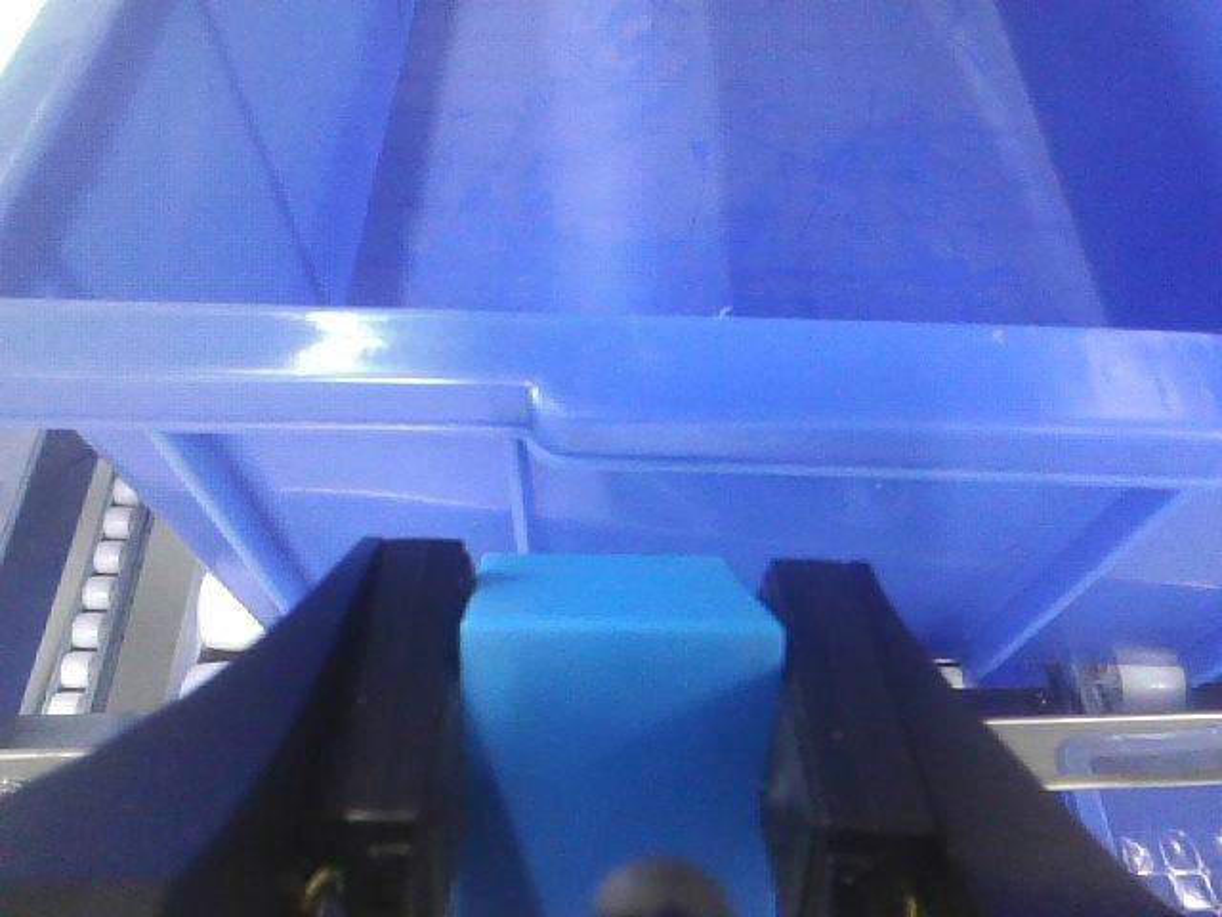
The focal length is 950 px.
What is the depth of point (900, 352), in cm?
16.6
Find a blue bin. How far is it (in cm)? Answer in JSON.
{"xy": [611, 392], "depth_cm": 16.2}
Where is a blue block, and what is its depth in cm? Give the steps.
Pixel: (623, 734)
Opposite edges: (621, 863), (624, 556)
Apparent size = sqrt((624 - 621)^2 + (863 - 556)^2) = 307 px
Physical size: about 3.5 cm
Depth = focal length * physical size / apparent size = 950 * 3.5 / 307 = 10.8 cm
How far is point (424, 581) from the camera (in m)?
0.105
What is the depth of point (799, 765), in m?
0.083
